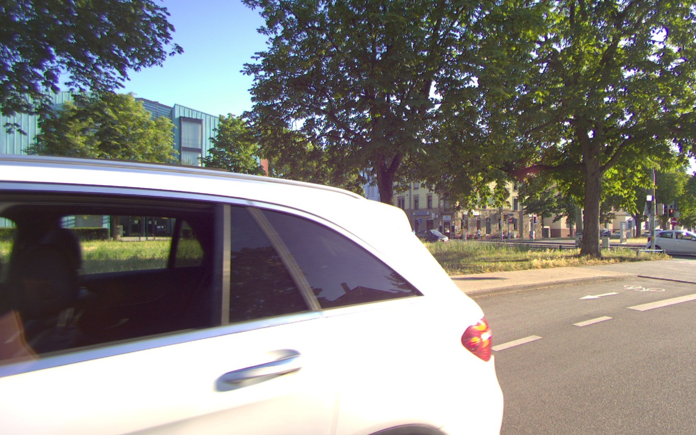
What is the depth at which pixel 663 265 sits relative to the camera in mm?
12364

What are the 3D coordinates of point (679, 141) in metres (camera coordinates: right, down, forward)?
(12.31, -2.73, 13.90)

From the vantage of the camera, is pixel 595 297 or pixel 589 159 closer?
pixel 595 297

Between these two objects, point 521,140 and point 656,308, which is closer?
point 656,308

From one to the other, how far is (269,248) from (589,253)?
1551cm

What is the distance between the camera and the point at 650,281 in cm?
915

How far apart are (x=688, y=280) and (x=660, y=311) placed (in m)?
4.71

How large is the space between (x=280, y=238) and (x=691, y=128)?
53.7ft

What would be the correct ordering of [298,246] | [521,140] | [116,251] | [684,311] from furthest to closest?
[521,140] → [684,311] → [298,246] → [116,251]

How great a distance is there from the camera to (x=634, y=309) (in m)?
6.18

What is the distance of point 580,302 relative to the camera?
21.7 ft

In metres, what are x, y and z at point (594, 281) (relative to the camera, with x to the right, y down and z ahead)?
(5.88, 1.48, 8.95)

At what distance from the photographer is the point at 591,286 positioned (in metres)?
8.26

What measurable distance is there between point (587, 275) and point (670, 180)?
6815cm

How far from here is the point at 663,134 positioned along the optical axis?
14280 mm

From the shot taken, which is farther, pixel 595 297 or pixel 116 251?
pixel 595 297

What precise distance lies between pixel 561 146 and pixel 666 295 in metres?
12.0

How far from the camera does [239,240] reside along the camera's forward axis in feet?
7.39

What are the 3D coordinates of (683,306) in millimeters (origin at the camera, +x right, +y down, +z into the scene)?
(5801, 1491, 6439)

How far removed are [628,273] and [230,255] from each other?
1164 cm

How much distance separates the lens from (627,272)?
34.8 ft

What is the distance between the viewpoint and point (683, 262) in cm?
1329

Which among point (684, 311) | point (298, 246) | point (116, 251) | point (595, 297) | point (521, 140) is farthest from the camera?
point (521, 140)
